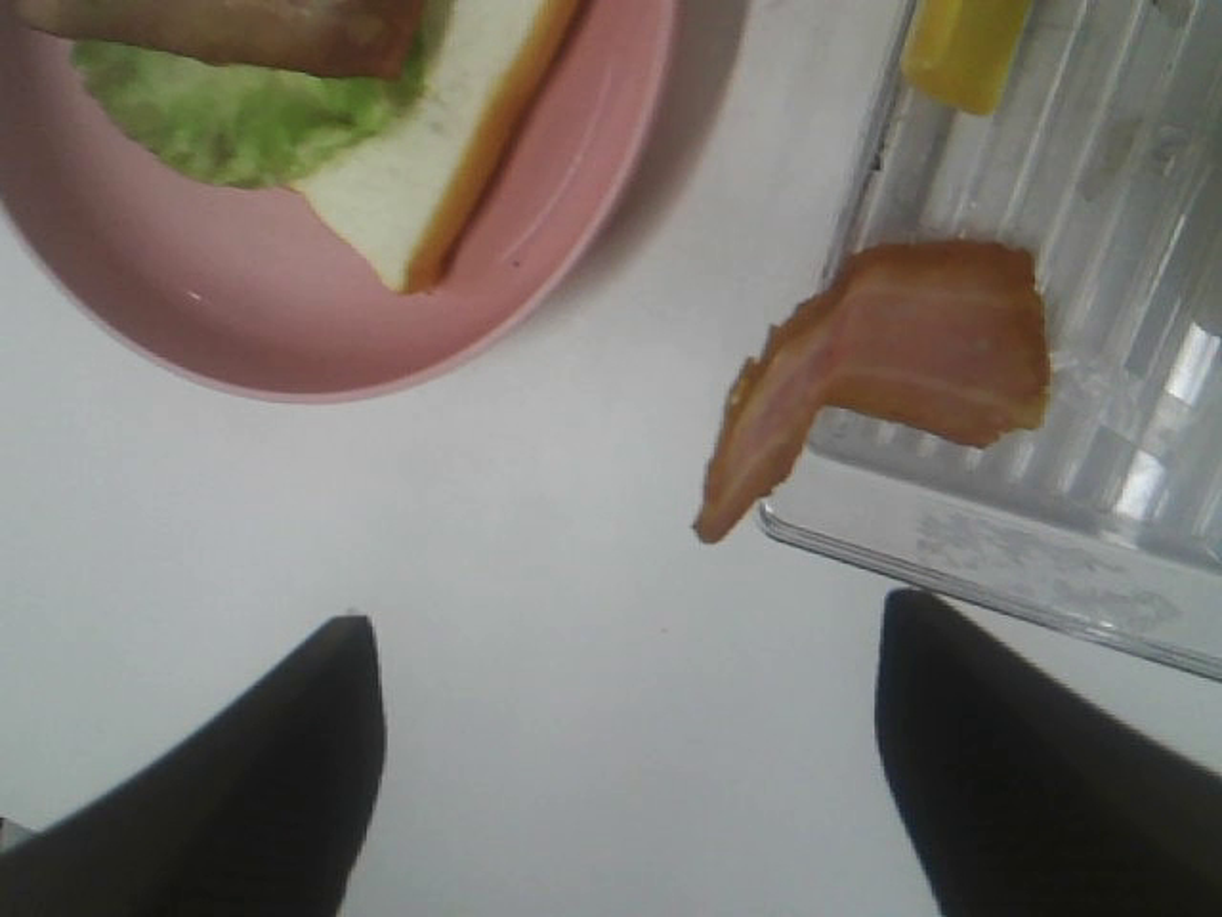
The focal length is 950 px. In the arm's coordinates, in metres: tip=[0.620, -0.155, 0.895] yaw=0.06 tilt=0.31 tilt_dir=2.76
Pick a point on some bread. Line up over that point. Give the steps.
Bread: pixel (396, 195)
Going straight down, the gripper lands at: (688, 536)
Error right in the picture ≈ -0.088 m
Error up in the picture ≈ 0.057 m
Picture right, in the arm's axes = (cos(yaw), sin(yaw)) = (cos(0.06), sin(0.06)) = (0.998, 0.060)
Picture up, in the arm's axes = (-sin(yaw), cos(yaw)) = (-0.060, 0.998)
Move = error right · picture right + error up · picture up = -0.088 · (0.998, 0.060) + 0.057 · (-0.060, 0.998) = (-0.091, 0.052) m
Goal = tip + move = (0.620, -0.155) + (-0.091, 0.052) = (0.529, -0.103) m
Distance to move = √((-0.091)² + 0.052²) = 0.105 m
Lined up to begin with (within 0.02 m)? 0.105 ≥ 0.02, so no
